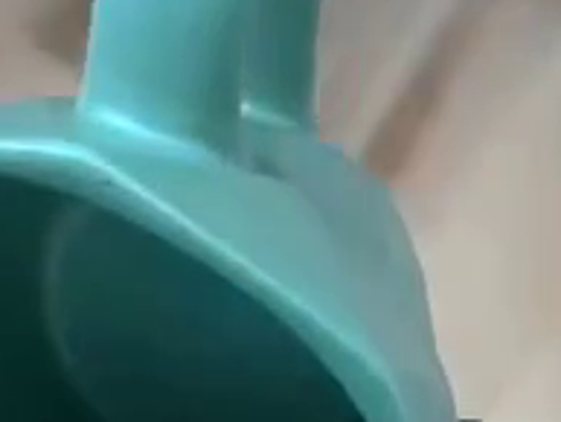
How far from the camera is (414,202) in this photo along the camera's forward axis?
0.312 meters

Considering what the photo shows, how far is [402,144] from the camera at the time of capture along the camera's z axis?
31.0 cm

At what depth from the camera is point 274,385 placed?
0.140m

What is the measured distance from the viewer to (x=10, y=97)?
0.306m

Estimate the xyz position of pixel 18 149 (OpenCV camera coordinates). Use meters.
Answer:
(-0.020, -0.004, 0.073)

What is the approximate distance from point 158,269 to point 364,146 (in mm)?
181

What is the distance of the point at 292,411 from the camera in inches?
5.54

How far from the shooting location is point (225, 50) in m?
0.087

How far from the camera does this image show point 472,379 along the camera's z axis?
320mm

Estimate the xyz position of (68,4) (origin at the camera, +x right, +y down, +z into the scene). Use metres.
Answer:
(-0.065, -0.063, 0.303)

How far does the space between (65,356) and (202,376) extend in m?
0.022

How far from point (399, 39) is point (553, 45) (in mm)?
51

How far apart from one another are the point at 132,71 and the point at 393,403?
3.7 centimetres

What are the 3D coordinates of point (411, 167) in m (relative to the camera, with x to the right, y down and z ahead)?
(0.043, -0.014, 0.311)

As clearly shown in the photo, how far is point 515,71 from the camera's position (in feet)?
1.012

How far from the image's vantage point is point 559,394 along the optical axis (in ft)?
1.055
